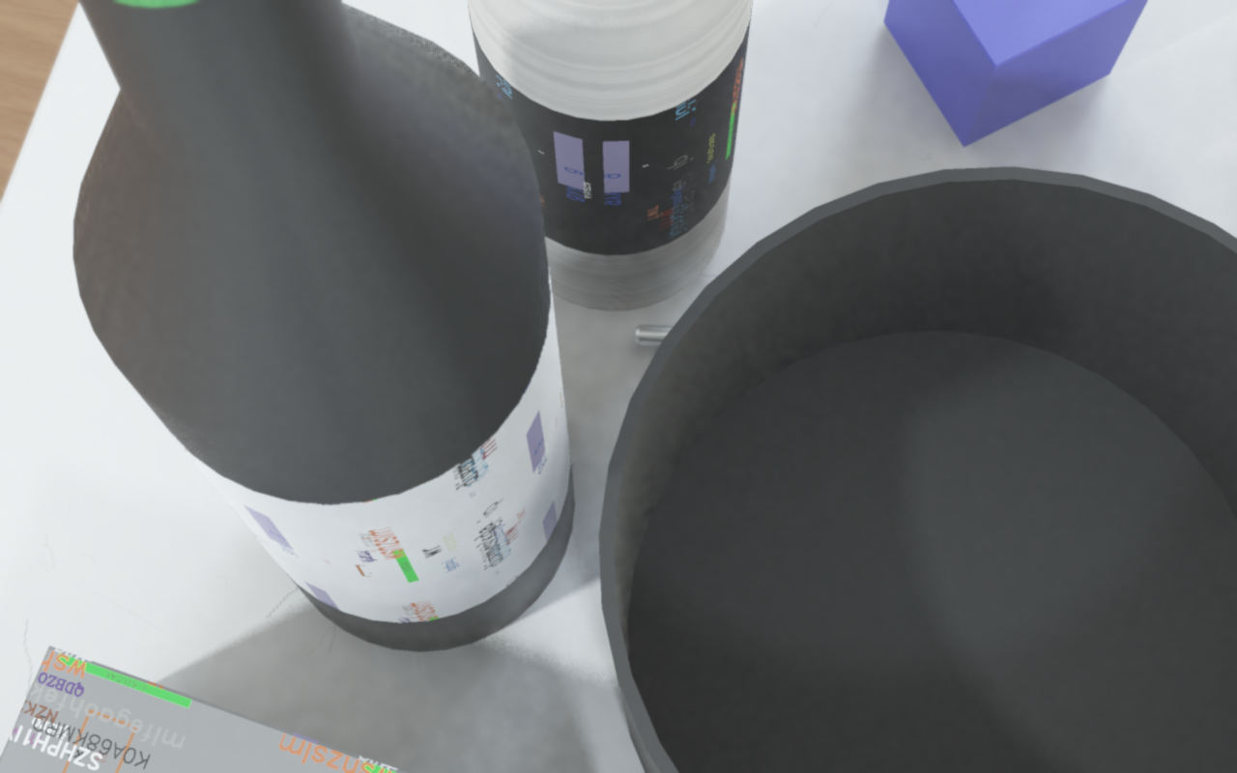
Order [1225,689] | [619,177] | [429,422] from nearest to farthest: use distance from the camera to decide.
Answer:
[429,422] < [619,177] < [1225,689]

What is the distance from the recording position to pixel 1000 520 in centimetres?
47.9

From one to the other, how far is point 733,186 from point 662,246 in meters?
0.055

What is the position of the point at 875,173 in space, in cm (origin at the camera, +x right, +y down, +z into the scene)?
(6.9, -5.7, 51.3)

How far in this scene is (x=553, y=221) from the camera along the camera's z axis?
0.452m

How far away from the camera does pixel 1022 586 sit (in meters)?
0.474

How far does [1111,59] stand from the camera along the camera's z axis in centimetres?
50.9

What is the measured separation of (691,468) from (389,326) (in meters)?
0.210

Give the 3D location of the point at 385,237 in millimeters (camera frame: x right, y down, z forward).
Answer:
(-33, -21, 272)

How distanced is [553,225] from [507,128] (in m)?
0.148

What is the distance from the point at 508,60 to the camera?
383 mm

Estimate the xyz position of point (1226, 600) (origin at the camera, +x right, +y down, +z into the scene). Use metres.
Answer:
(0.151, 0.053, 0.473)

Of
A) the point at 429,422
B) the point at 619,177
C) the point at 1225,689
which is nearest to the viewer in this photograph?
the point at 429,422

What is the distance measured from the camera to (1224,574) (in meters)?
0.475

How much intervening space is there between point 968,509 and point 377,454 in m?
0.216

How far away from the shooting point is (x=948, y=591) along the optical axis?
47.4 cm

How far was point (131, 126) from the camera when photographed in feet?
0.853

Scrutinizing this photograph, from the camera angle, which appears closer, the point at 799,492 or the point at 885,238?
the point at 885,238

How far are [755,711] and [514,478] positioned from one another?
0.411ft

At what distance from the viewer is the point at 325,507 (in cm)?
33.3

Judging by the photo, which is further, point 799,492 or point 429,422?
point 799,492

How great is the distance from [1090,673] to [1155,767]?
27 millimetres
